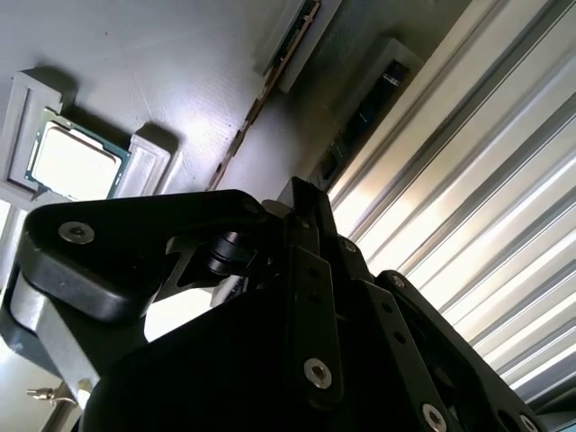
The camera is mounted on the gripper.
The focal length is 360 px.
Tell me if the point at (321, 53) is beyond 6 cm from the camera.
yes
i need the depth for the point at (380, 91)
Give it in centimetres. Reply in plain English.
The camera sees the point at (380, 91) at a depth of 13.8 cm.
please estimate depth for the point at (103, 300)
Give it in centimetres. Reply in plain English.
The distance from the camera to the point at (103, 300) is 6.7 cm.
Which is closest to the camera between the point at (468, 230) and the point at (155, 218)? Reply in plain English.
When the point at (468, 230) and the point at (155, 218) are compared by distance to the camera, the closer is the point at (155, 218).
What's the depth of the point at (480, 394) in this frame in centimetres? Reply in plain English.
In camera coordinates, the point at (480, 394) has a depth of 7.9 cm.
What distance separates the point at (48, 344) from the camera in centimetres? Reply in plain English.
Looking through the camera, the point at (48, 344) is about 7.0 cm away.
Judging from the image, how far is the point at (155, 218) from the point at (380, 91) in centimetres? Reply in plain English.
The real-world distance between the point at (155, 218) and the point at (380, 91) is approximately 9.9 cm.
